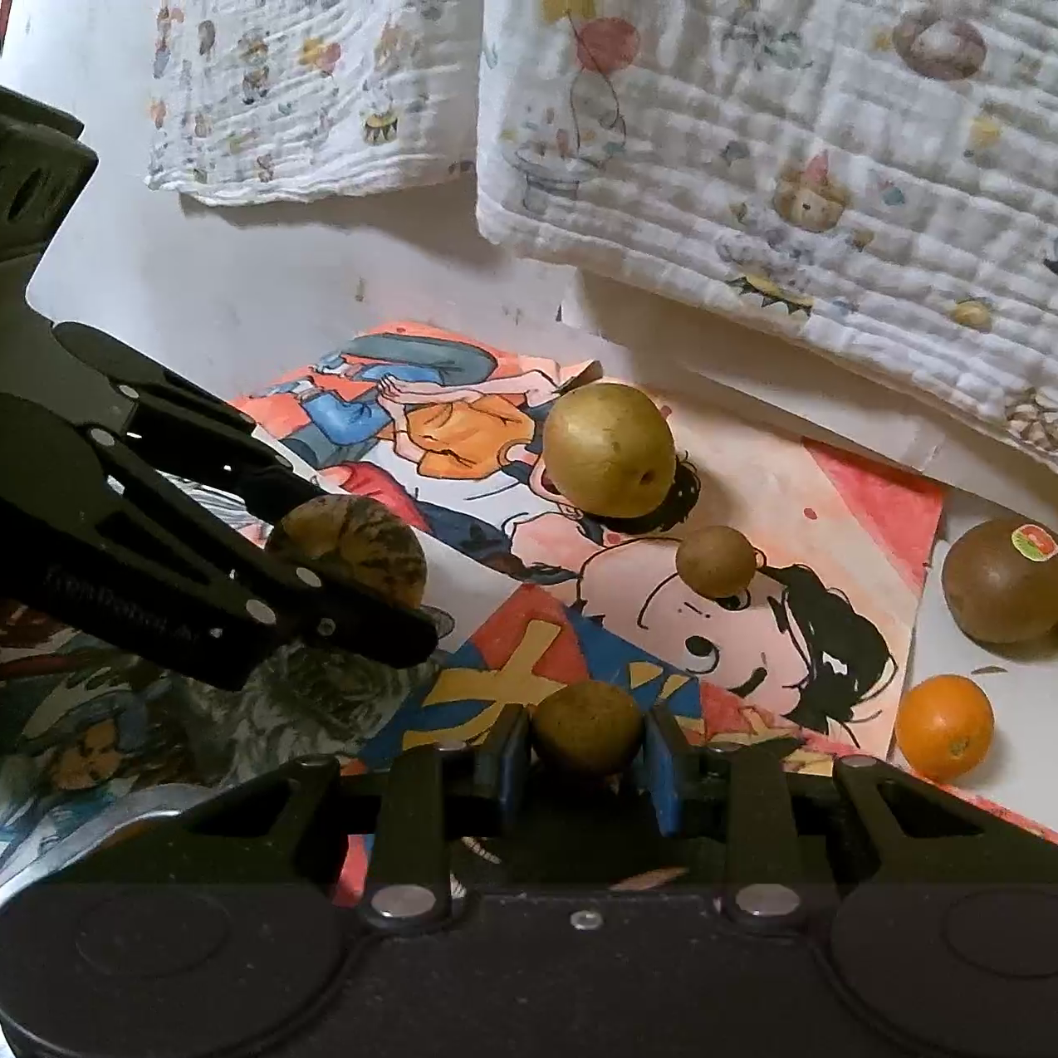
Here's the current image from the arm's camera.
Q: If this photo were rotated 180 degrees, which side of the small orange seen at (x=946, y=717) would the small brownish-yellow round fruit seen at (x=715, y=560) be on: right or left?
[1] right
[2] left
A: 1
Q: A lid slides in horizontally and hides the small brownish-yellow round fruit seen at (x=715, y=560) only after hiding the small orange seen at (x=946, y=717). From which side of the image does it enter: left or right?
[1] right
[2] left
A: 1
Q: Which of the big yellow-brown fruit seen at (x=609, y=451) or the small orange seen at (x=946, y=717) survives longer if the picture is cropped downward from its top?
[1] the big yellow-brown fruit
[2] the small orange
A: 2
